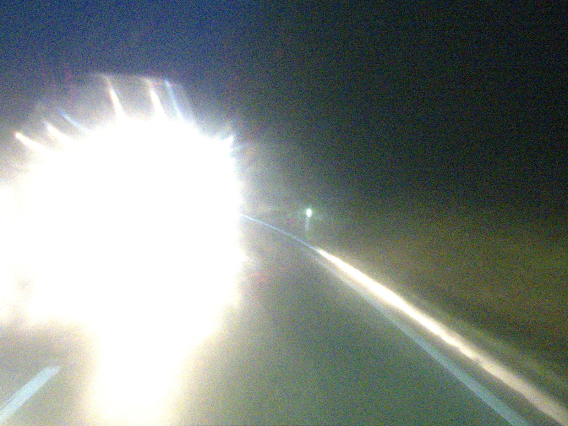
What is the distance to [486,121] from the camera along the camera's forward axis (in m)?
36.0

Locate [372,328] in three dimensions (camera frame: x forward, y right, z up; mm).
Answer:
(13952, 1017, -1309)

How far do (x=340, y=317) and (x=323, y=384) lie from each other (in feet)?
17.9

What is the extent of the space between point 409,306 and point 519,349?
17.4 ft

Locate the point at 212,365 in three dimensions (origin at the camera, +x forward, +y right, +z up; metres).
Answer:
(10.61, -0.62, -1.32)

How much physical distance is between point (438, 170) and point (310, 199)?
5.20m

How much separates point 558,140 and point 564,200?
5316 mm

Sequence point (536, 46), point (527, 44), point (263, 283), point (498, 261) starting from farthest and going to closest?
point (536, 46) > point (527, 44) > point (498, 261) > point (263, 283)

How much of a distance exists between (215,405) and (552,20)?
21.5m

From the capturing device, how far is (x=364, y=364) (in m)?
11.0

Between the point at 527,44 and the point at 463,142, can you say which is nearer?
the point at 527,44

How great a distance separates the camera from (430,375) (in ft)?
33.4

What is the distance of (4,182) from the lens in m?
11.9

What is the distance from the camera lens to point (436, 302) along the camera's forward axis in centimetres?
1603

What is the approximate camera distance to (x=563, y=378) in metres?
9.53

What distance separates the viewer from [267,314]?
599 inches

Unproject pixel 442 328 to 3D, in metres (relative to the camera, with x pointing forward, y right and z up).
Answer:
(13.70, 1.79, -1.29)

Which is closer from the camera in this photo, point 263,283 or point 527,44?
point 263,283

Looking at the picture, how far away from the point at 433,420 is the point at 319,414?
2.56ft

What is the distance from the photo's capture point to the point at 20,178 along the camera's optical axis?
1203 cm

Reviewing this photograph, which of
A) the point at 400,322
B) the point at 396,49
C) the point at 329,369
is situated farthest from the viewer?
the point at 396,49

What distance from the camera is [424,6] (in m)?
36.5

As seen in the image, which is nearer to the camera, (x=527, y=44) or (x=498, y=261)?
(x=498, y=261)
